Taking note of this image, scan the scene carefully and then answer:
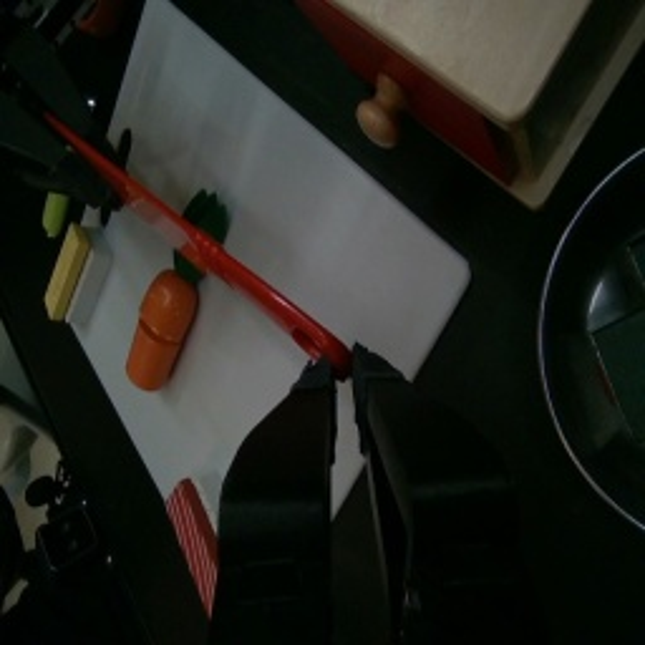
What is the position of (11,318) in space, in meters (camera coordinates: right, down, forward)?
(-0.405, -0.002, 0.507)

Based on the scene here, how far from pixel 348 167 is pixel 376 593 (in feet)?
0.654

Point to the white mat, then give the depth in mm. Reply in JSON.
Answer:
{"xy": [341, 165], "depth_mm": 256}

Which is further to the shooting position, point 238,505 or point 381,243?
point 381,243

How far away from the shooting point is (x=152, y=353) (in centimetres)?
30.5

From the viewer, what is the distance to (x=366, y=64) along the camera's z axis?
193mm

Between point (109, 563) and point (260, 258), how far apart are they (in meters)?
0.280

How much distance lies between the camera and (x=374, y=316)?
0.792ft

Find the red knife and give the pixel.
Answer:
(222, 255)

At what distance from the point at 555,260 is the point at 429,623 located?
0.127 meters

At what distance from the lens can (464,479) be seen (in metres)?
0.072

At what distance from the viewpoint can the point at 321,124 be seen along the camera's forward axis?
26.6cm

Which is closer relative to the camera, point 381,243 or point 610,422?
point 610,422

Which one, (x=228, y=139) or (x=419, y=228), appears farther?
(x=228, y=139)

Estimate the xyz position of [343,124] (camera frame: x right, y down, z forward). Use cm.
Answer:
(1.3, -9.5, 25.7)

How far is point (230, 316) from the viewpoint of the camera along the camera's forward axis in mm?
303

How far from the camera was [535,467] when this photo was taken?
0.641ft

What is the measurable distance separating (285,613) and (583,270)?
0.547ft

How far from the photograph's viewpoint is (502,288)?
0.205 metres
